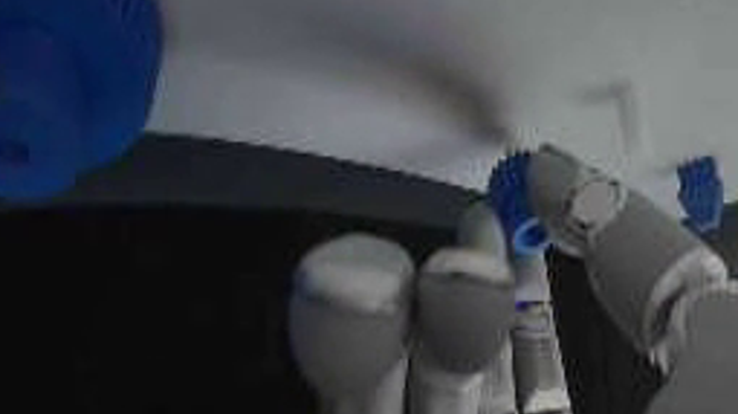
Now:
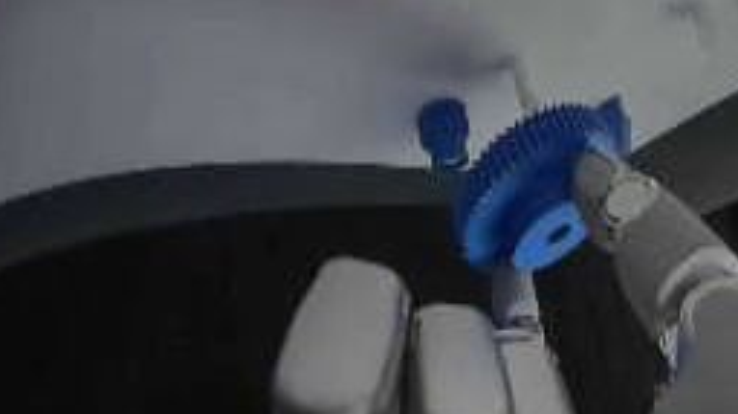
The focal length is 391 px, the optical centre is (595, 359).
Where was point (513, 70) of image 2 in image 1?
[621, 100]
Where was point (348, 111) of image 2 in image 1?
[410, 107]
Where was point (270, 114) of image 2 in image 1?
[306, 89]
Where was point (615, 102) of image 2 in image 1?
[707, 162]
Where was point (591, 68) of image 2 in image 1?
[703, 120]
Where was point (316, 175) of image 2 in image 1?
[354, 175]
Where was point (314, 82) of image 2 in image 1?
[372, 58]
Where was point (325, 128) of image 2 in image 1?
[376, 123]
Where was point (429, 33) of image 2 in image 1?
[543, 30]
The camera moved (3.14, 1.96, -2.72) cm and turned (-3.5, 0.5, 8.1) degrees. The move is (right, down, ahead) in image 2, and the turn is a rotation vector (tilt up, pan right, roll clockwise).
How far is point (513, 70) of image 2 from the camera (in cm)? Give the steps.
In image 1: (621, 100)
Lens distortion: too large to triangulate
Estimated depth ≈ 14.0 cm
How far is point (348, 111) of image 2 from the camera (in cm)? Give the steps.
In image 1: (410, 107)
Lens distortion: too large to triangulate
Estimated depth ≈ 11.8 cm
